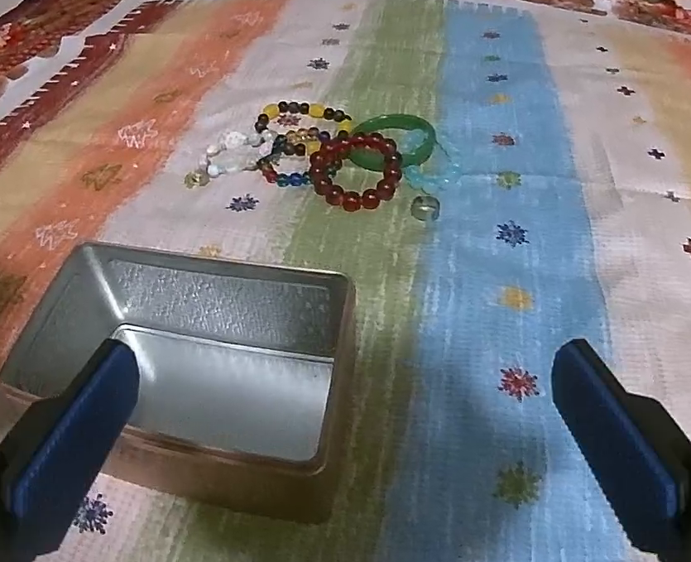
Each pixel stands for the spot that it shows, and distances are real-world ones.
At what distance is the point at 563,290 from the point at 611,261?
0.155 ft

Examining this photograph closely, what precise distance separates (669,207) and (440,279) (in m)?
0.205

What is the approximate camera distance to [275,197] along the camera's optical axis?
1.198 ft

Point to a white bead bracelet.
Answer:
(230, 155)

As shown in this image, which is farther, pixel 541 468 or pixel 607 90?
pixel 607 90

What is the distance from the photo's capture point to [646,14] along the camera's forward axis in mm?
638

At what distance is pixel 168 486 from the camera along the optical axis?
8.19 inches

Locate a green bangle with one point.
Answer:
(393,136)

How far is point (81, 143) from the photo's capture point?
42.2cm

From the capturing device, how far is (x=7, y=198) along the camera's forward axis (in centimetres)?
36.9

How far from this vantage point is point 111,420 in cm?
9.6

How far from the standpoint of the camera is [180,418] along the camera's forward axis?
24.7 centimetres

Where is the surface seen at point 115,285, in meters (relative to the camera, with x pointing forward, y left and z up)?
(0.254, 0.123, -0.005)

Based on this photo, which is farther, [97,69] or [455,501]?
[97,69]

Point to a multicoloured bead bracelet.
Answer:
(300,122)

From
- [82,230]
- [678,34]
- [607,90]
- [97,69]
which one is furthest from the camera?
[678,34]

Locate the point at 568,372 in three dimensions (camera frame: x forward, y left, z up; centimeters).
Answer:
(10.6, -5.0, -2.2)

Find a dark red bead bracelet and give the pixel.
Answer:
[356,171]

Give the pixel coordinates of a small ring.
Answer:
(424, 210)

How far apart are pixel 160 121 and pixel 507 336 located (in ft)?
1.177

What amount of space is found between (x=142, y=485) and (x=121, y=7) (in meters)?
0.758

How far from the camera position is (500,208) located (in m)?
0.349
